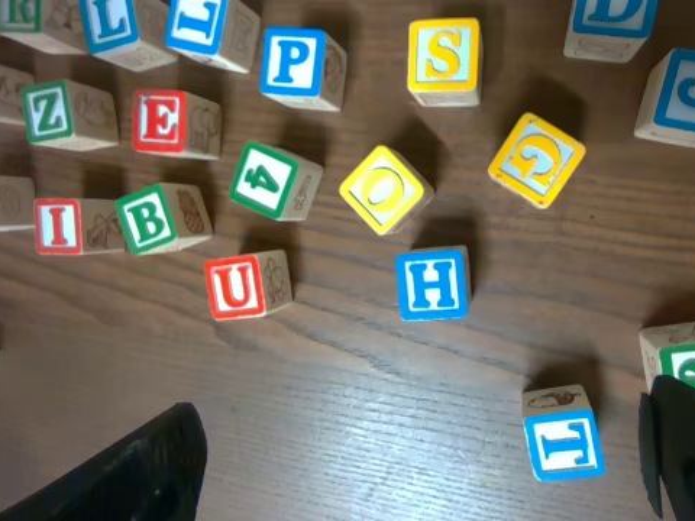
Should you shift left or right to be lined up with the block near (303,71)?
left

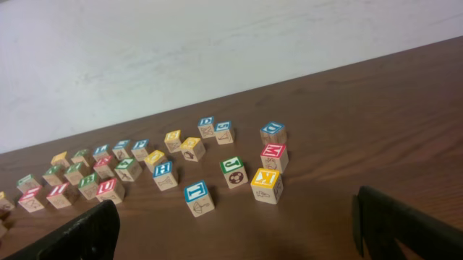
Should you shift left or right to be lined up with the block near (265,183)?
right

